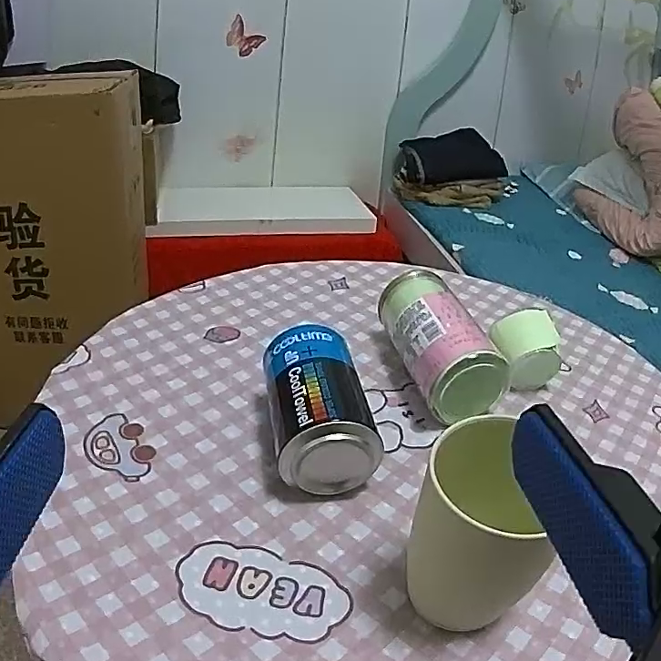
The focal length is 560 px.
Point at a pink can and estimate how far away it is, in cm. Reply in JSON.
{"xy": [439, 357], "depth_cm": 39.3}
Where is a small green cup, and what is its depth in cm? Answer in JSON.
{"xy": [529, 343], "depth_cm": 42.5}
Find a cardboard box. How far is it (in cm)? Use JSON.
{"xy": [38, 234], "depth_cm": 109.8}
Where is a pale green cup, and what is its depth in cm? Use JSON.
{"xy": [471, 525], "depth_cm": 20.1}
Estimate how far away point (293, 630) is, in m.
0.249
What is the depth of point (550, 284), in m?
1.253
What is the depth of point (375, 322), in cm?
54.1
